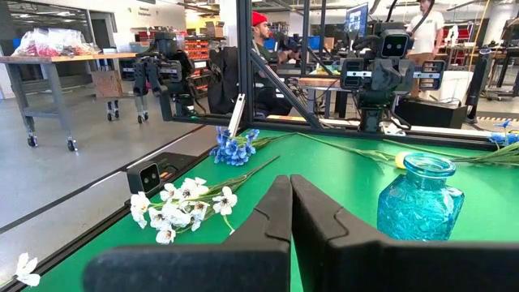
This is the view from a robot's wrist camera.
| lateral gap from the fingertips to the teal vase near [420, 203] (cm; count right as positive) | +14 |
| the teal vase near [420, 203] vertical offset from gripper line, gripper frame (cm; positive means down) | +8 |
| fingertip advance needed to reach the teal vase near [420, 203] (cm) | 12 |
